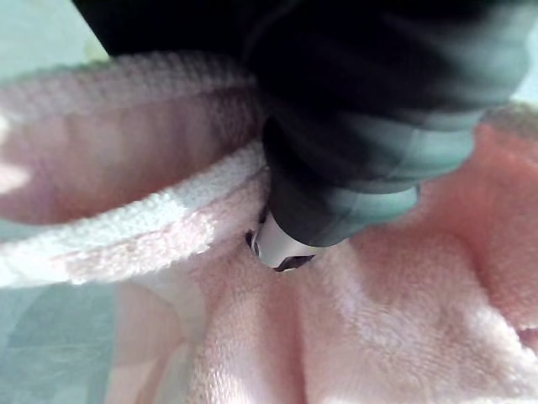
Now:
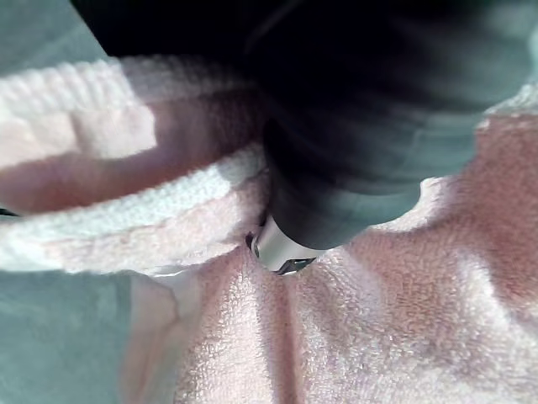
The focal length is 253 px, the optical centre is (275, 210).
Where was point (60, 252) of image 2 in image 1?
moved
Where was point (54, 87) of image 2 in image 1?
moved
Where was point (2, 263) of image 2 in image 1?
moved
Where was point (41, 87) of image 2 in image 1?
moved
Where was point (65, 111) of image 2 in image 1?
moved
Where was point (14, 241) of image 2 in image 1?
moved
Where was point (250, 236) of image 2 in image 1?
on the gripper
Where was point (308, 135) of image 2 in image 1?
on the gripper
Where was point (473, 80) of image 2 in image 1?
on the gripper
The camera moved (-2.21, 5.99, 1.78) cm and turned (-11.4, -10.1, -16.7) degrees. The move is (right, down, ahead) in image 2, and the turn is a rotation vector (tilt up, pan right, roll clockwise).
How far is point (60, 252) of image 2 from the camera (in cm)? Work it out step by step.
In image 1: it moved, so can't triangulate
Depth by eye ≈ 9.0 cm
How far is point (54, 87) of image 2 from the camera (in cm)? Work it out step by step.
In image 1: it moved, so can't triangulate
Depth by eye ≈ 8.3 cm
